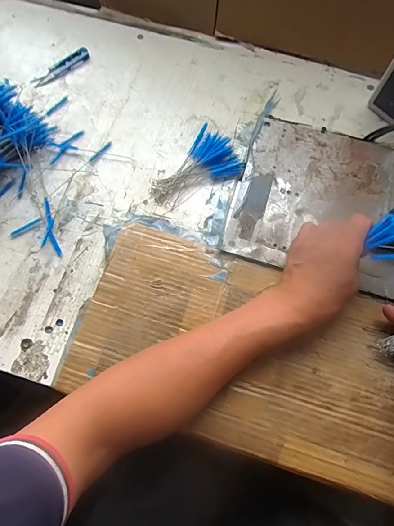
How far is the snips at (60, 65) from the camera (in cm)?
53.4
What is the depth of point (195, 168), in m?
0.458
